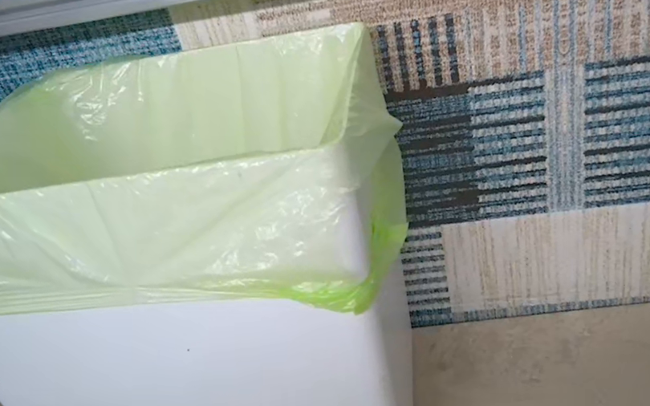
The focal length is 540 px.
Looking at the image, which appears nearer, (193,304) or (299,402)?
(193,304)

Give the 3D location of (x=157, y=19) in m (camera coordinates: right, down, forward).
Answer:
(-0.145, -0.153, 0.490)

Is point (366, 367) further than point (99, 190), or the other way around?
point (366, 367)

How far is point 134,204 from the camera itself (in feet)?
0.966

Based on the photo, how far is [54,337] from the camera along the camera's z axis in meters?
0.359

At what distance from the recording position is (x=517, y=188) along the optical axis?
523mm

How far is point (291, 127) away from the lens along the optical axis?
1.592 feet

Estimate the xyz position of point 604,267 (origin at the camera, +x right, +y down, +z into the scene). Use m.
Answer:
(0.295, 0.063, 0.547)

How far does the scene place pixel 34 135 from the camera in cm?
45.7

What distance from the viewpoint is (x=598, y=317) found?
539 millimetres

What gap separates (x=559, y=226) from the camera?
1.755 feet

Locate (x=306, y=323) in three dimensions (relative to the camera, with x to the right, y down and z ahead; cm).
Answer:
(-0.9, 6.6, 32.7)

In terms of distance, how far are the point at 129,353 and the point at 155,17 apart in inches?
10.85

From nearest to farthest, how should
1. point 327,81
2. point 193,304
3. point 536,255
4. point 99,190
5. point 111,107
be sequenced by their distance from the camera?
point 99,190 < point 193,304 < point 327,81 < point 111,107 < point 536,255

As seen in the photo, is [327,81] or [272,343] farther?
[327,81]

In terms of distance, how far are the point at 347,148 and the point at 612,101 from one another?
322 mm

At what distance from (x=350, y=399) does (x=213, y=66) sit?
0.279 metres

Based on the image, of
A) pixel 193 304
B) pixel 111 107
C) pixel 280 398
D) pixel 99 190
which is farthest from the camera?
pixel 111 107

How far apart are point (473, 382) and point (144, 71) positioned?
402 millimetres

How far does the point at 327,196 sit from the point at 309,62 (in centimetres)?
21.2

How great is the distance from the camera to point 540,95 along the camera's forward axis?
0.472 meters

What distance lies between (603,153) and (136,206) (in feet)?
1.356

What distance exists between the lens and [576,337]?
0.527m
